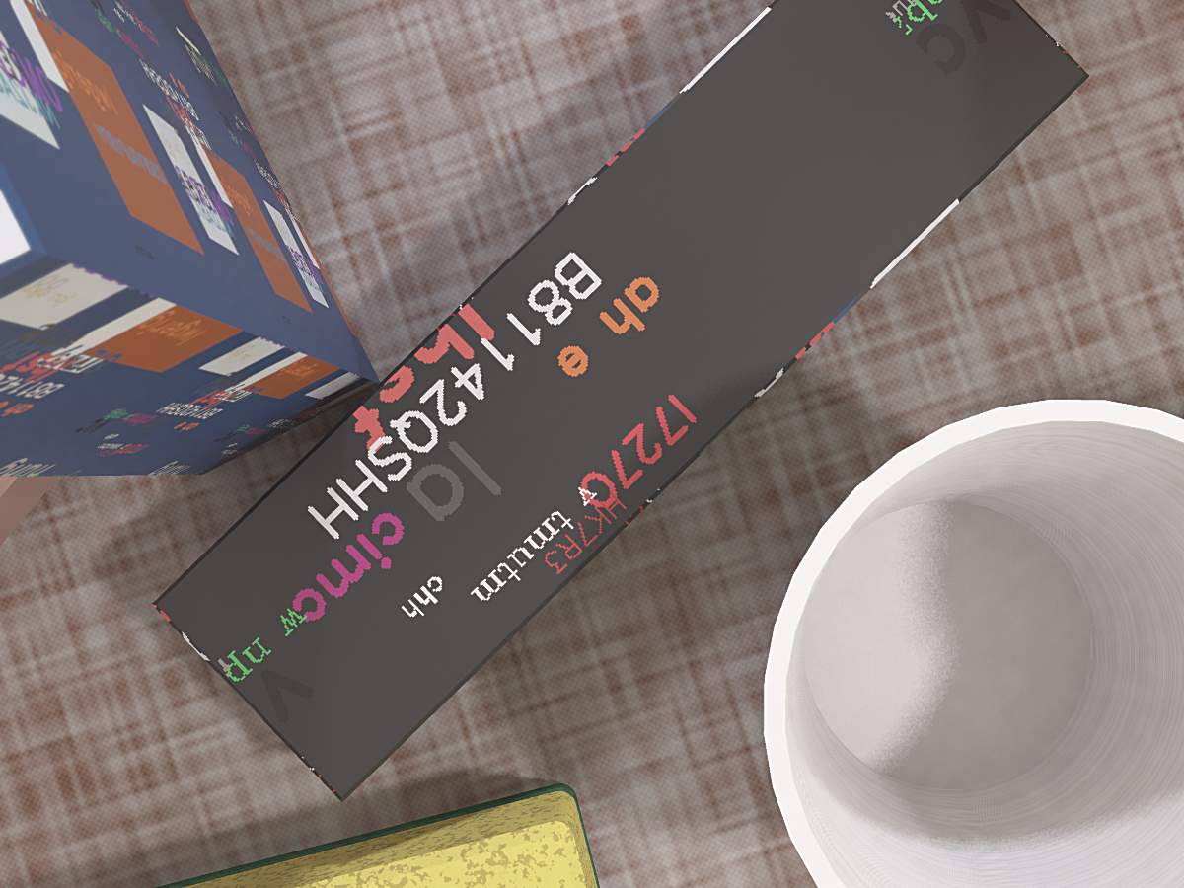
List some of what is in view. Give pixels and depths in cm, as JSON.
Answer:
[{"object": "cup", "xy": [993, 660], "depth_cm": 29.2}]

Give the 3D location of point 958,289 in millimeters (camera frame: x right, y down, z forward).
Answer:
(72, -30, 297)

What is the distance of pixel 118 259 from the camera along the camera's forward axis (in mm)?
140

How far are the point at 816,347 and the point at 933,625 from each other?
5.8 cm

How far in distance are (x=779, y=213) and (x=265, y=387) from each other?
0.305ft

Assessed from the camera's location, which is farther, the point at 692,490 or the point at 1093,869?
the point at 692,490

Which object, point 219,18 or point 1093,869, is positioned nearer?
point 1093,869

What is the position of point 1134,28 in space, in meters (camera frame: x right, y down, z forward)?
(0.106, -0.081, 0.298)

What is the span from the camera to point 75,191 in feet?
0.448

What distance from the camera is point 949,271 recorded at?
0.297 m

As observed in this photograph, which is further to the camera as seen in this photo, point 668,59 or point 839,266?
point 668,59

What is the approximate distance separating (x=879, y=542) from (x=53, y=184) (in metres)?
0.195

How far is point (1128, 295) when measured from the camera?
297 millimetres

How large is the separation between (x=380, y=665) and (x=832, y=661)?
0.289 ft

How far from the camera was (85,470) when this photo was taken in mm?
224

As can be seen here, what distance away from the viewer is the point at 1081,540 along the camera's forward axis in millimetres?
278

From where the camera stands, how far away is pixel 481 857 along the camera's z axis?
26.1 cm

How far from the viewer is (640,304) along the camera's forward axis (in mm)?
262
